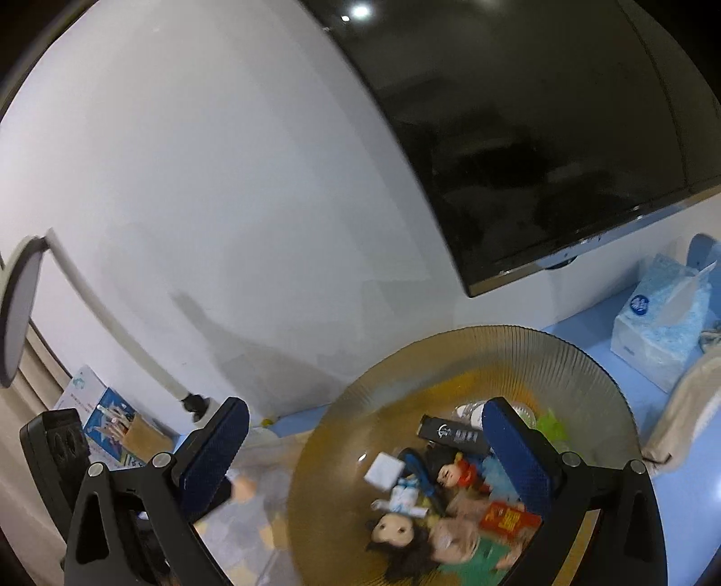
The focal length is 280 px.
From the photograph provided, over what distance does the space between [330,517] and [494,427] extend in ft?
0.65

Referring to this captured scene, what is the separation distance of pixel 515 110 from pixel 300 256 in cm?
21.2

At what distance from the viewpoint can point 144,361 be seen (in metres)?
0.25

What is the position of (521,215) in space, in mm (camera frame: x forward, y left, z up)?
(131, -90, 59)

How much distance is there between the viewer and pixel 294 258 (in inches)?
9.87

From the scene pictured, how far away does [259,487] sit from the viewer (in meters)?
0.29

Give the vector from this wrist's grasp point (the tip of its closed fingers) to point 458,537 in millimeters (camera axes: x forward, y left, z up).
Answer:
(19, -70, -126)

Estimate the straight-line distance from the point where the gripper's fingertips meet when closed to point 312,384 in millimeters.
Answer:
243

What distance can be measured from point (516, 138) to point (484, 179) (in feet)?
0.11

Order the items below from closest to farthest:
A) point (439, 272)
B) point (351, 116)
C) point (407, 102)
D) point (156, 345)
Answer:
1. point (407, 102)
2. point (351, 116)
3. point (439, 272)
4. point (156, 345)

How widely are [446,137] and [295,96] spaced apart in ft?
0.44

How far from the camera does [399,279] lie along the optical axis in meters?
0.27

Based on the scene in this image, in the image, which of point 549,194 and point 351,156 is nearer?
point 549,194

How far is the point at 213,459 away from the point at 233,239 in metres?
0.21

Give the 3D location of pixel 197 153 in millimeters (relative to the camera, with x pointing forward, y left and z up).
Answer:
(178, 146, 145)

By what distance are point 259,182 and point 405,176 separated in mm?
125

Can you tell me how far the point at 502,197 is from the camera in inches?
4.99

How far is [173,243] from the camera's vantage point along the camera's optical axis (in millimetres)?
229

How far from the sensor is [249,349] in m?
0.32

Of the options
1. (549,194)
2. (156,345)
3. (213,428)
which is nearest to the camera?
(213,428)

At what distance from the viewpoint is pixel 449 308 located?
11.40 inches

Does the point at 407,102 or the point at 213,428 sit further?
the point at 407,102

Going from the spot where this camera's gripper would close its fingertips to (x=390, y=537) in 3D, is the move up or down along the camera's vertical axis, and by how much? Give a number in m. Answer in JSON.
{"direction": "down", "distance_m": 0.145}

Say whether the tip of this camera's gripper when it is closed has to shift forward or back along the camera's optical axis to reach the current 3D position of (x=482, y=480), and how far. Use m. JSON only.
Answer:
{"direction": "forward", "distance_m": 0.055}

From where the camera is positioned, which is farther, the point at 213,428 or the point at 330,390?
the point at 330,390

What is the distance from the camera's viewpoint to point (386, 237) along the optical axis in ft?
0.80

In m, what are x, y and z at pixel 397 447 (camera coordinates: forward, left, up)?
(0.268, -0.036, -0.137)
